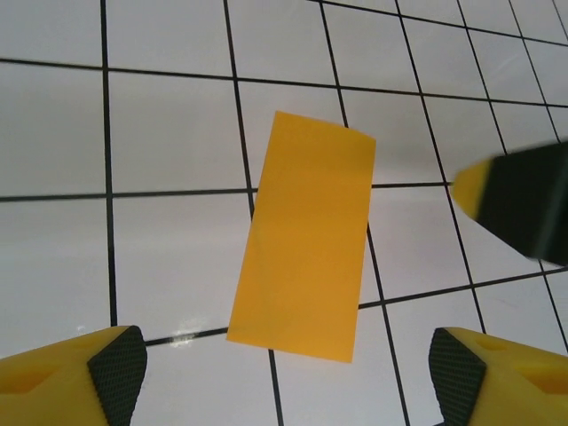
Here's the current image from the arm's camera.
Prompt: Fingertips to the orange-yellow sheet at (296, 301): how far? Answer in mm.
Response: 172 mm

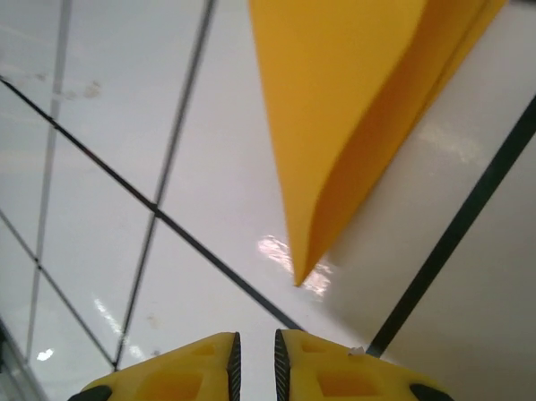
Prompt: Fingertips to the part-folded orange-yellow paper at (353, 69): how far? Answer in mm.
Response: 76 mm

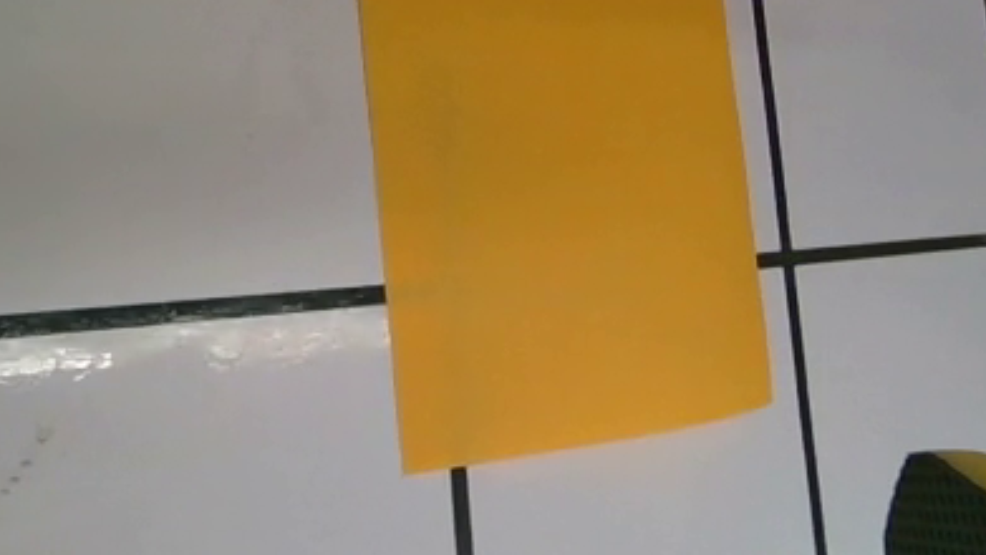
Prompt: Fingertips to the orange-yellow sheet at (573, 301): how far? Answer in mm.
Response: 132 mm

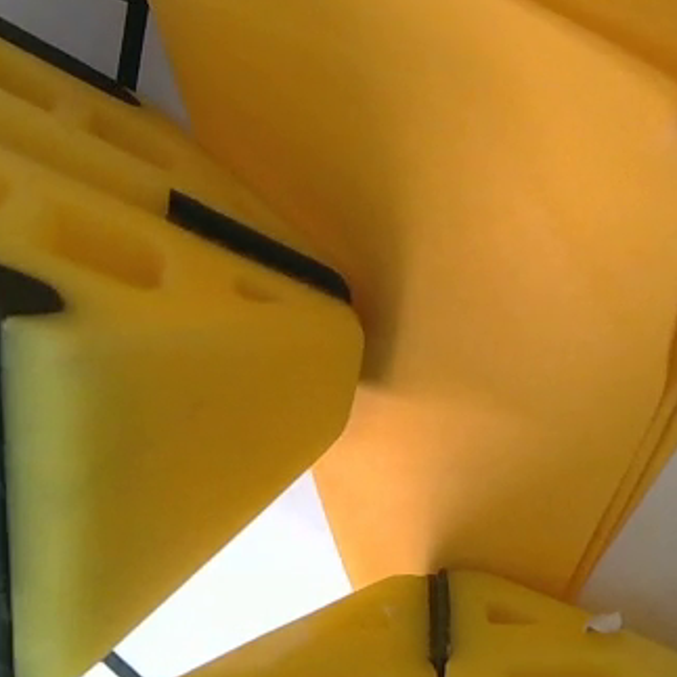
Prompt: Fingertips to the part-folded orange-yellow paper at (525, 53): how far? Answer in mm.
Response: 61 mm

